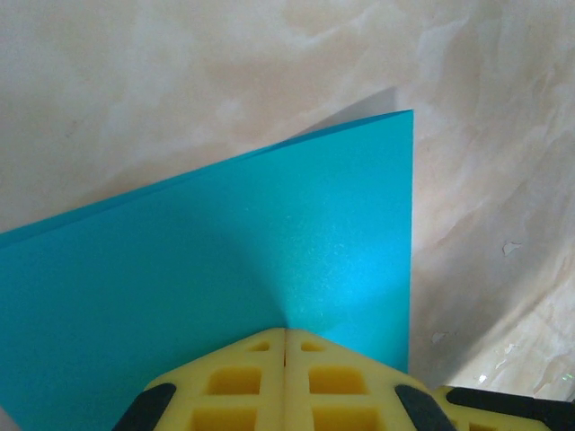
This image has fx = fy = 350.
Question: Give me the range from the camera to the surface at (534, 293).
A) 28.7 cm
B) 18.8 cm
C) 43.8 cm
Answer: B

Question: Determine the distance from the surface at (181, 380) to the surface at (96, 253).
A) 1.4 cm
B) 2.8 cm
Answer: B

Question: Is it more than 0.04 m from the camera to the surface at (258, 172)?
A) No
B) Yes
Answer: B

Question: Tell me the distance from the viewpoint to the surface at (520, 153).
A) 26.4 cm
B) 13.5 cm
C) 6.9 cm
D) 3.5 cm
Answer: B

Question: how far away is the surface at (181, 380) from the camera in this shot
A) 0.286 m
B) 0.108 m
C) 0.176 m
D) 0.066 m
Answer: D

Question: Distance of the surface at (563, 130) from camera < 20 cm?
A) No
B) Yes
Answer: B

